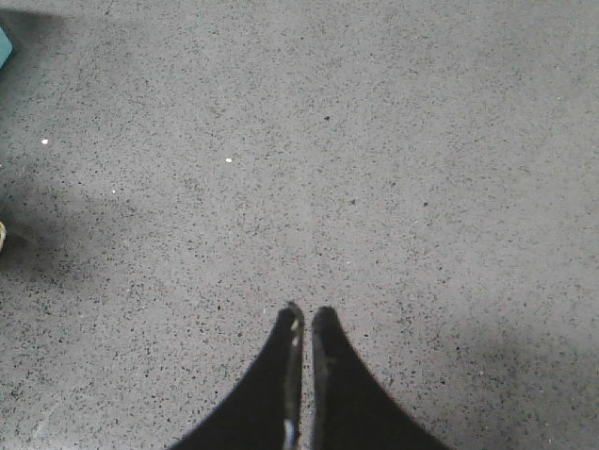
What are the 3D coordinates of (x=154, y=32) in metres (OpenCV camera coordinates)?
(-0.155, -0.207, 0.497)

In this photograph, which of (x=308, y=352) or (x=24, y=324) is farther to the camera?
(x=24, y=324)

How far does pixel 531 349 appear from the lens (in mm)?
330

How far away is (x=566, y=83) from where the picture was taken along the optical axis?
1.399ft

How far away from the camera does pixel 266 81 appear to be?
1.495 feet

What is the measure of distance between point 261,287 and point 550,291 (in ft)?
0.71

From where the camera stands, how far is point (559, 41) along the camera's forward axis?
448 mm

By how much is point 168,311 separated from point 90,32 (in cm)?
33.4

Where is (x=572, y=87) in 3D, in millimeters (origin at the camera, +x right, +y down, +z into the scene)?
(251, -127, 424)

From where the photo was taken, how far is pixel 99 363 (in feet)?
1.15

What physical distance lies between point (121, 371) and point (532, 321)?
303mm

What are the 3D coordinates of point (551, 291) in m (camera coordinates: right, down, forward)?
(0.188, 0.050, 0.346)

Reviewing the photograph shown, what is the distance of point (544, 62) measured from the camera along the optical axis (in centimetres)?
43.9

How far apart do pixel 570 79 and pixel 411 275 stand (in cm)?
24.9

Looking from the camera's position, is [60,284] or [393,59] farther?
[393,59]

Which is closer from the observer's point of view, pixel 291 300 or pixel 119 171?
pixel 291 300

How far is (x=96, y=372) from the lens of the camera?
1.138 ft

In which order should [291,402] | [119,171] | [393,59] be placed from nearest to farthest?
1. [291,402]
2. [119,171]
3. [393,59]

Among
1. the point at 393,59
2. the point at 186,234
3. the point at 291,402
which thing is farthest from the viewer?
the point at 393,59

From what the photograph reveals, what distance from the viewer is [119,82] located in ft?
1.54

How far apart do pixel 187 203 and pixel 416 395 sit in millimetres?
239

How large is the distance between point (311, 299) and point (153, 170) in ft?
0.62

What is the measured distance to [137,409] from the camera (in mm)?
333
